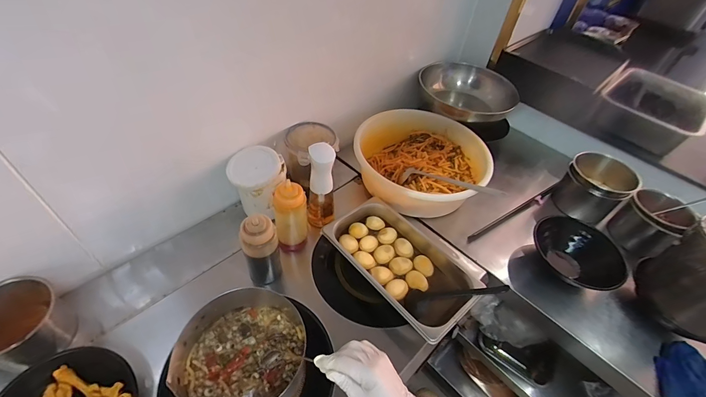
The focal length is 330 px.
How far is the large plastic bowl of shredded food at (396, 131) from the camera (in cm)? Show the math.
Endpoints: (356, 159), (493, 160)
Physical size ≈ 37.3 cm
Size in the image = √((493 − 356)² + (160 − 159)²) = 137 px
Distance from the camera = focal length × physical size / size in the image = 330 × 37.3 / 137 = 89.8 cm
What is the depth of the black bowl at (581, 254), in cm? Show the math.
Endpoints: (533, 230), (628, 278)
Physical size ≈ 24.8 cm
Size in the image = √((628 − 533)² + (278 − 230)²) = 106 px
Distance from the camera = focal length × physical size / size in the image = 330 × 24.8 / 106 = 77.2 cm
